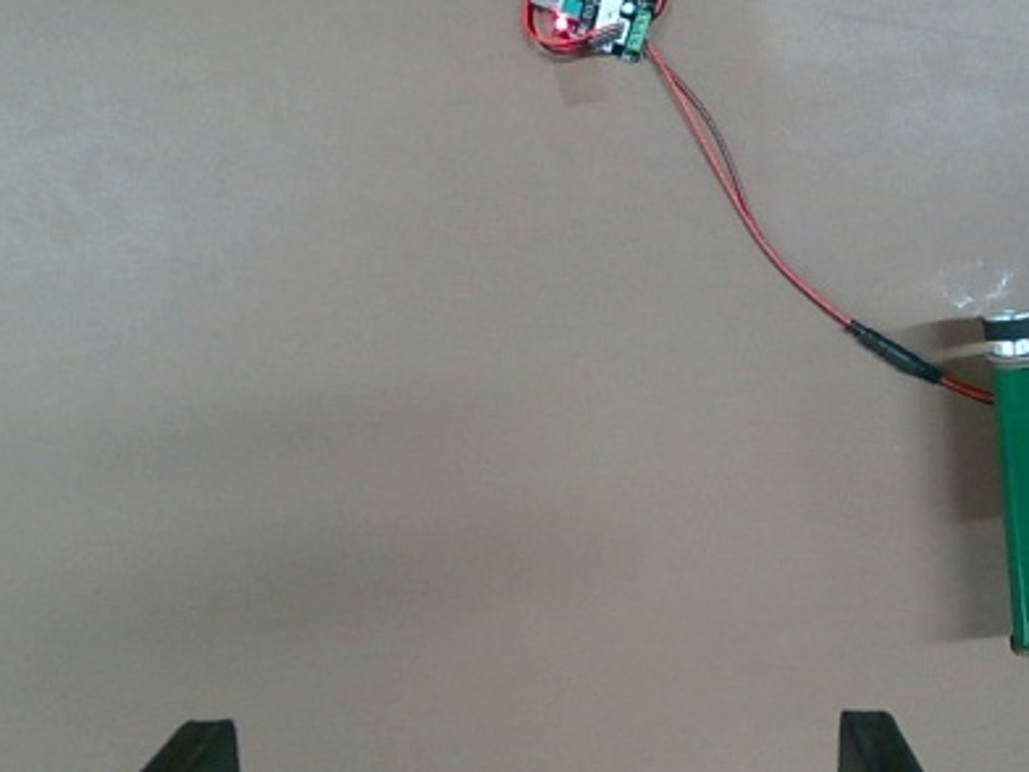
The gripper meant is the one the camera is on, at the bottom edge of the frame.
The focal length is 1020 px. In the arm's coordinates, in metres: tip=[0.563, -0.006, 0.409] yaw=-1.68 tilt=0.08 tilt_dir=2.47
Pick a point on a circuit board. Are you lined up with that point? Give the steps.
Circuit board: pixel (602, 17)
Going straight down, the gripper lands at: (623, 350)
Error right in the picture: about -0.007 m
Error up in the picture: about 0.180 m
Picture right, in the arm's axes = (cos(yaw), sin(yaw)) = (cos(-1.68), sin(-1.68)) = (-0.109, -0.994)
Picture up, in the arm's axes = (-sin(yaw), cos(yaw)) = (0.994, -0.109)
Move = error right * picture right + error up * picture up = -0.007 * (-0.109, -0.994) + 0.180 * (0.994, -0.109) = (0.180, -0.013) m
Goal = tip + move = (0.563, -0.006) + (0.180, -0.013) = (0.743, -0.019) m
Length of the move = sqrt(0.180^2 + (-0.013)^2) = 0.180 m
Lined up (within 0.02 m)? 0.180 >= 0.02, so no
